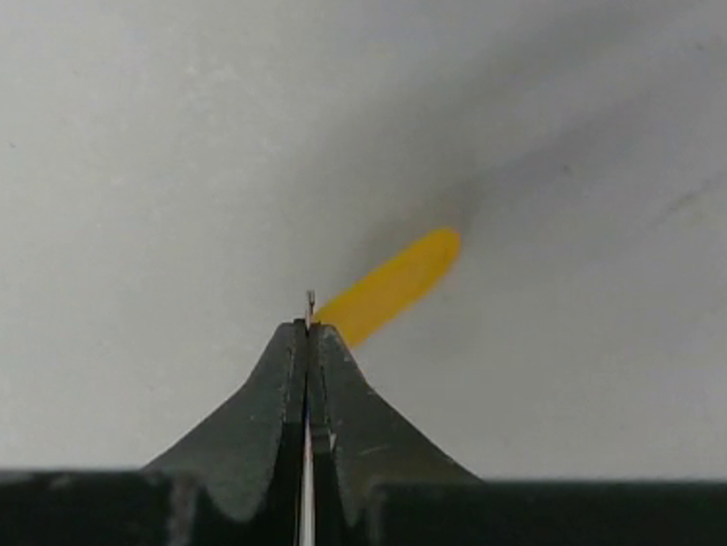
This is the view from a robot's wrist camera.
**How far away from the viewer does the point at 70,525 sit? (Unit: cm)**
Looks like 3.3 cm.

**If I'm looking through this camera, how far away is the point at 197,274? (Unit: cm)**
Close to 18.5 cm.

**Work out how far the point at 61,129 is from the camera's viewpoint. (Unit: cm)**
The depth is 17.4 cm.

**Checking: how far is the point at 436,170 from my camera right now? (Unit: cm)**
I'd say 17.8 cm.

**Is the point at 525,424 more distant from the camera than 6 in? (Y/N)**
Y.

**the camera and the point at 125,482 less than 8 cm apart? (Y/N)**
Y.

